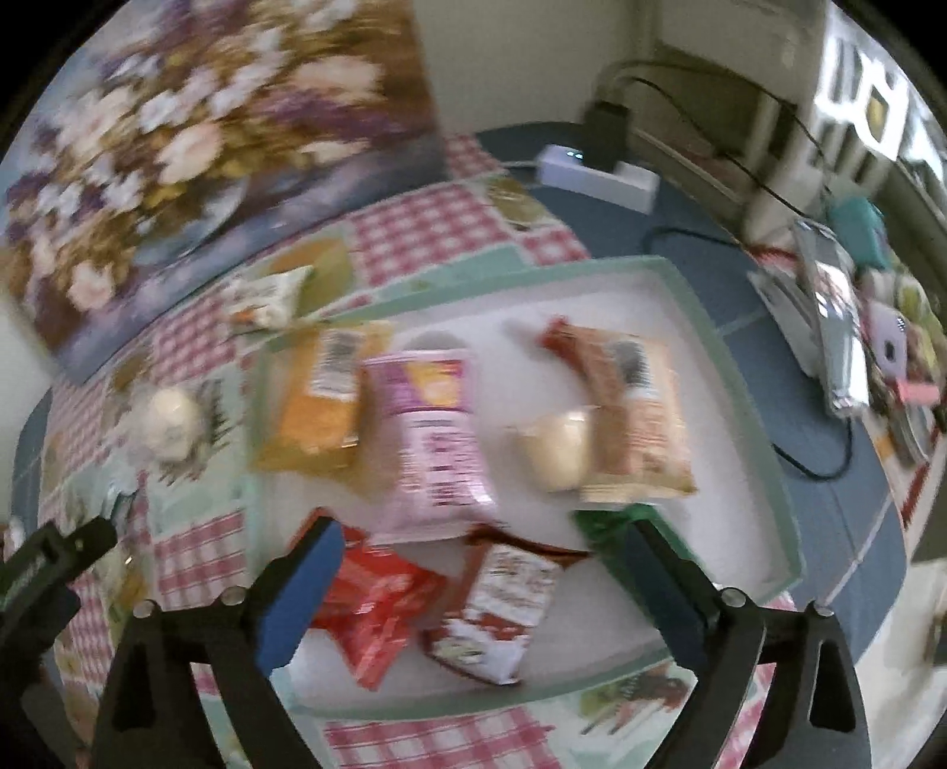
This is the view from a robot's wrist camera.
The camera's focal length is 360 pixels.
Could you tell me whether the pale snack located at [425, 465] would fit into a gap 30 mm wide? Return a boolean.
false
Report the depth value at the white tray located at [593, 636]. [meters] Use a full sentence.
The white tray located at [593, 636] has a depth from the camera of 0.155 m.
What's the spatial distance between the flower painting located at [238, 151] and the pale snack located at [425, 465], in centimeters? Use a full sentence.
distance from the flower painting located at [238, 151] to the pale snack located at [425, 465] is roughly 34.6 cm
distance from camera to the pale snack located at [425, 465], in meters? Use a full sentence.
From the lens, the pale snack located at [425, 465] is about 0.161 m away.
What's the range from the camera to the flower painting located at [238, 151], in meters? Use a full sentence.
The camera sees the flower painting located at [238, 151] at a depth of 0.216 m.
